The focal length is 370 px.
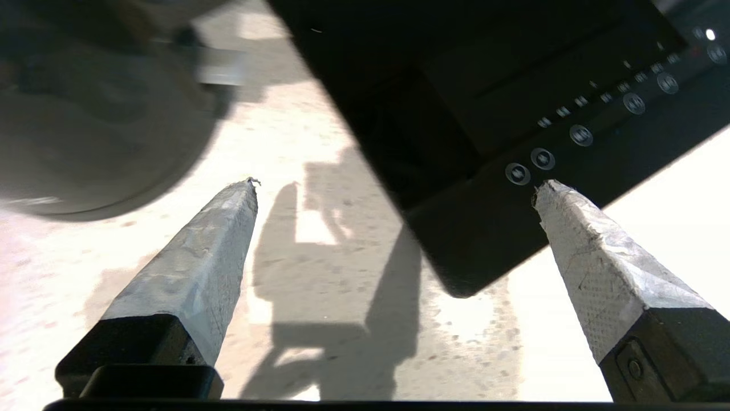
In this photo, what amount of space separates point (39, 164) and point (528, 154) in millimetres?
274

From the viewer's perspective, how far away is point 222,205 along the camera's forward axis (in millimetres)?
104

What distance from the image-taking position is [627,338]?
77 millimetres

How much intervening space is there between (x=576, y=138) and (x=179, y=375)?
244 mm

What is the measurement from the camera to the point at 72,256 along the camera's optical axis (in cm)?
19.1

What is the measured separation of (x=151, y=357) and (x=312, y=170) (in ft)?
0.512

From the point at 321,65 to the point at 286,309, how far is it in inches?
5.65

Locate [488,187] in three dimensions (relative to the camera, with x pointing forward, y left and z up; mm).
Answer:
(216, -72, 14)

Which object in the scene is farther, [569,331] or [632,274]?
[569,331]

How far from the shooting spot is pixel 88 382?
0.202ft

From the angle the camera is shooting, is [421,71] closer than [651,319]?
No

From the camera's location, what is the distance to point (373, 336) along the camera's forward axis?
0.195 metres

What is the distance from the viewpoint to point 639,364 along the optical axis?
0.073 m

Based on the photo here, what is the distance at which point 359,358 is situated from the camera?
0.192 m

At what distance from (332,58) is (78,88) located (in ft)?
0.465

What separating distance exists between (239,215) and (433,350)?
13.7 centimetres

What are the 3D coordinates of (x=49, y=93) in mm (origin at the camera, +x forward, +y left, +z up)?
(201, 172, 64)

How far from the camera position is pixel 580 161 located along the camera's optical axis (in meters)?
0.226

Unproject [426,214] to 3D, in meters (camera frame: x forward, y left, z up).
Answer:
(0.209, -0.034, -0.002)

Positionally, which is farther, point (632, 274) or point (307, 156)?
point (307, 156)

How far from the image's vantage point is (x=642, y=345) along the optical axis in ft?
0.239
